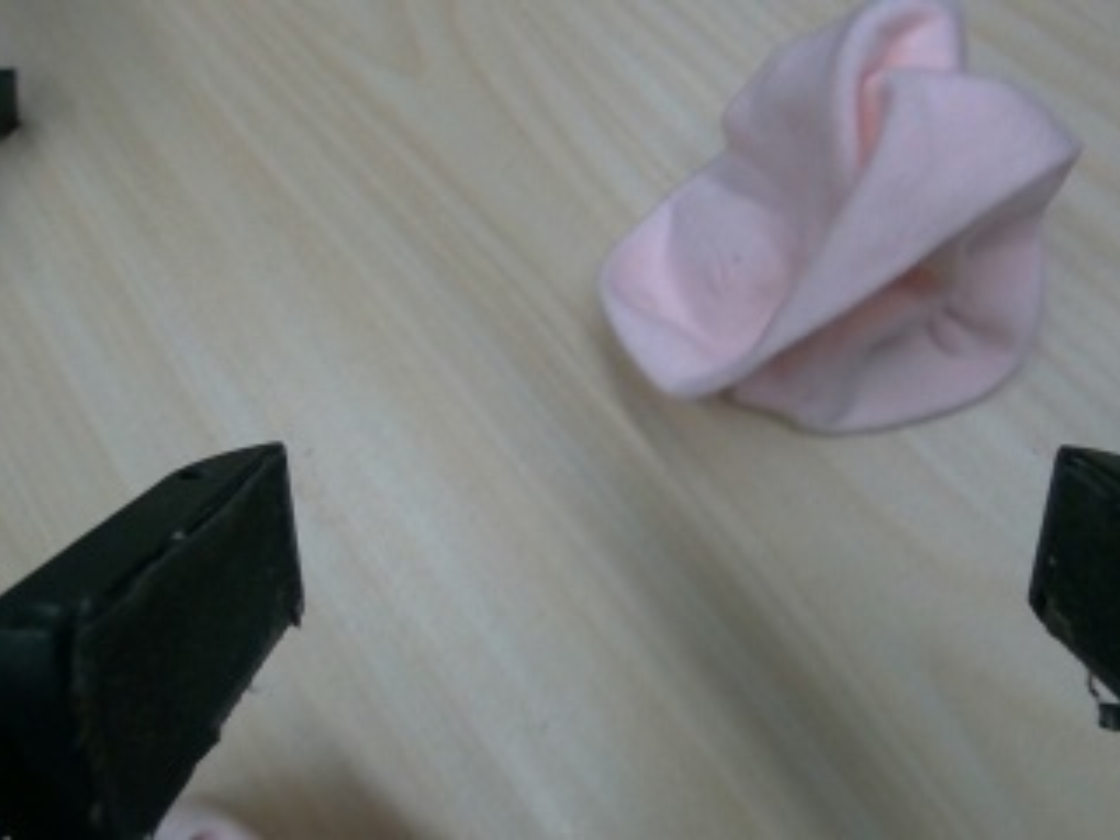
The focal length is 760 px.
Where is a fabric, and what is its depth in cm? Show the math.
Pixel: (824, 285)
Endpoints: (742, 399), (995, 82)
Apparent size = √((995 - 742)² + (399 - 82)²) = 406 px
Real size ≈ 7.9 cm
Distance = focal length · real size / apparent size = 760 · 7.9 / 406 = 14.8 cm
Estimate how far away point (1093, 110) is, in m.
0.184
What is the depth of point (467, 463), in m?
0.190
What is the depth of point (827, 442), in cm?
17.7
